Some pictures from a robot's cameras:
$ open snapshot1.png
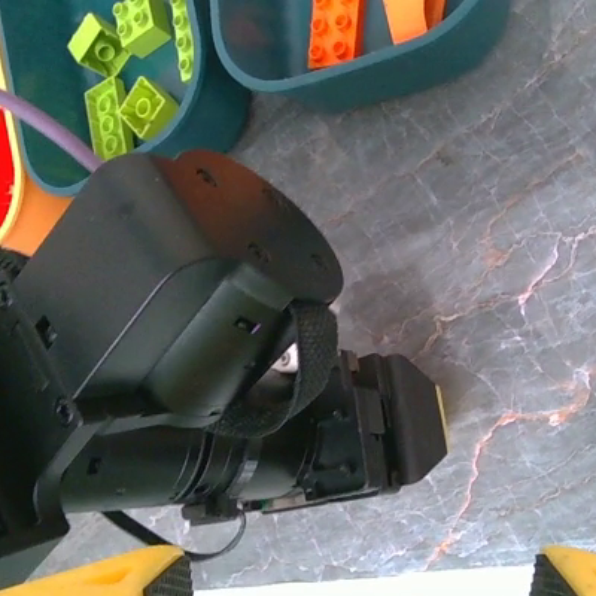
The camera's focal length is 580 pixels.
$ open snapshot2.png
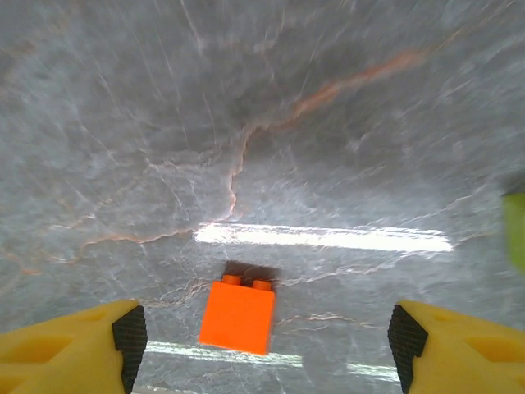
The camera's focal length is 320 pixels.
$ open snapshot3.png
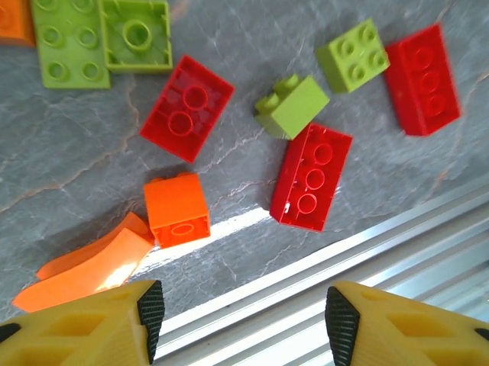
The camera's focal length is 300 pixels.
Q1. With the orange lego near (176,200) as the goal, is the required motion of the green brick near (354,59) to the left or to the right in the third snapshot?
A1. left

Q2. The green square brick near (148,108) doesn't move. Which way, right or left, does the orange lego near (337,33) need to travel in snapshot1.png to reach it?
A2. left

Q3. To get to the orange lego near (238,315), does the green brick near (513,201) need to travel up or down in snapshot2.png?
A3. down

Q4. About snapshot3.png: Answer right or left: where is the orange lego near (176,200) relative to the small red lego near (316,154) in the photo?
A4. left

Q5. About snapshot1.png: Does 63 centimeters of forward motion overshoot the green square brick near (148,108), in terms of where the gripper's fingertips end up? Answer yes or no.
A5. Yes

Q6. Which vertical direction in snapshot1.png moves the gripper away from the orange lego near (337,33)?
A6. down

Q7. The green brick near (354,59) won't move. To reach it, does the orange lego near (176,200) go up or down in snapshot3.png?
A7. up

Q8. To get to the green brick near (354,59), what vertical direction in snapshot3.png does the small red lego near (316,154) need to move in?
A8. up

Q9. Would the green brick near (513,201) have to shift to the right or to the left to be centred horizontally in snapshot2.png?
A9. left

